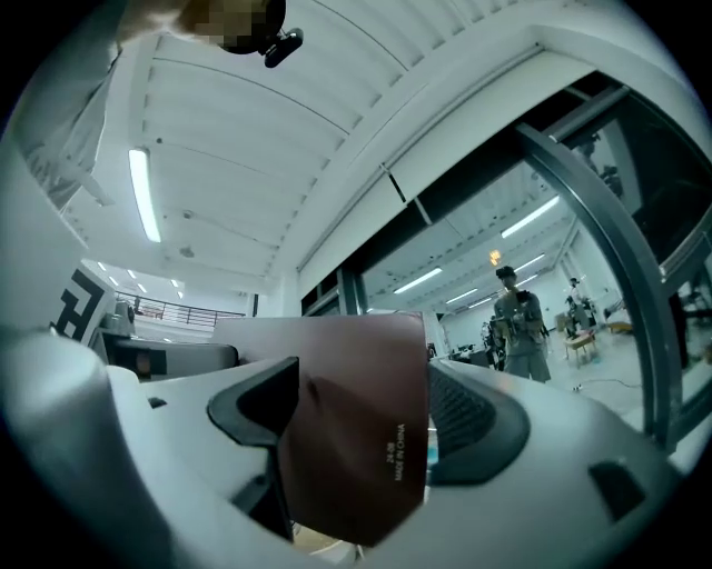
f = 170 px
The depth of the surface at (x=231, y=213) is 5.0 feet.
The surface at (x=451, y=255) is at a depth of 9.7 feet.
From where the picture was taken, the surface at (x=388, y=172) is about 3.7 feet away.
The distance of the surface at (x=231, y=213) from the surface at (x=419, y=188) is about 6.3 feet.
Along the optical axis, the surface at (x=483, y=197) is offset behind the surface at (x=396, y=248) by 1.6 feet.
